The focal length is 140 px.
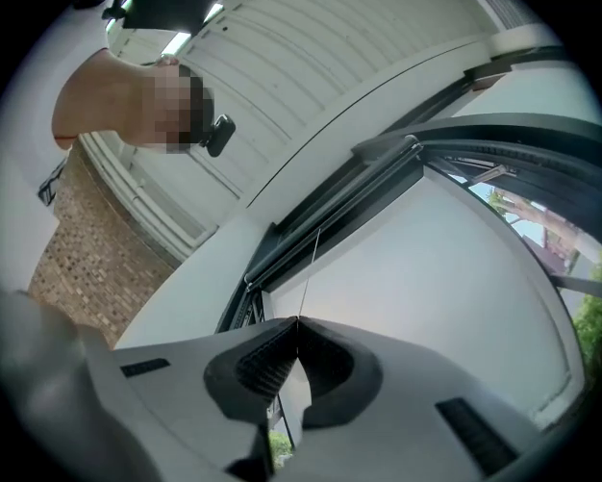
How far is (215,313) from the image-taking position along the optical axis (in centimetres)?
46.7

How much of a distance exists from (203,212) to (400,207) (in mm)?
1903

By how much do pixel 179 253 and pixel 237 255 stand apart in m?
1.21

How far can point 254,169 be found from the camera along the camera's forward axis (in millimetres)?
1338

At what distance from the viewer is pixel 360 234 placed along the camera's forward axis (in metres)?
0.47

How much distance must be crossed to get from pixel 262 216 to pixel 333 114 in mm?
1031

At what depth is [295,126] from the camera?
1.13 m

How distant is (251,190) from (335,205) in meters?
1.04

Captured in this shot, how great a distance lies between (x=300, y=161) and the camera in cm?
105.7

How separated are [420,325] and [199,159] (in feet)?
6.55

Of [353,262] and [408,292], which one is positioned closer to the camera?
[408,292]

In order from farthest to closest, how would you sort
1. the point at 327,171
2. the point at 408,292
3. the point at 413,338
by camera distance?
the point at 327,171
the point at 408,292
the point at 413,338

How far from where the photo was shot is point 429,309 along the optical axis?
0.25 metres

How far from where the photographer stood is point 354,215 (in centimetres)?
44.5

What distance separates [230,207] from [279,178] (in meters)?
0.75

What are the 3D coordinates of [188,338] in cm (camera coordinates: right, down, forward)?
(-35.2, 30.4, 33.6)

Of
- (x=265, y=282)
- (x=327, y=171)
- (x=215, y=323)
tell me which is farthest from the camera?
(x=327, y=171)

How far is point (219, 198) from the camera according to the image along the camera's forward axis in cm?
148.4

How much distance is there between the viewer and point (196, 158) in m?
1.25

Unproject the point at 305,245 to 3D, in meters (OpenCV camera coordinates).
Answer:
(0.015, 0.017, 0.500)

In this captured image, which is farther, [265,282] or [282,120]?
[282,120]

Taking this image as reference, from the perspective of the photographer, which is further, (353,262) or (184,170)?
(184,170)

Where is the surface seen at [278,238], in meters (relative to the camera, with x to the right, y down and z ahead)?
(-0.178, -0.023, 1.140)
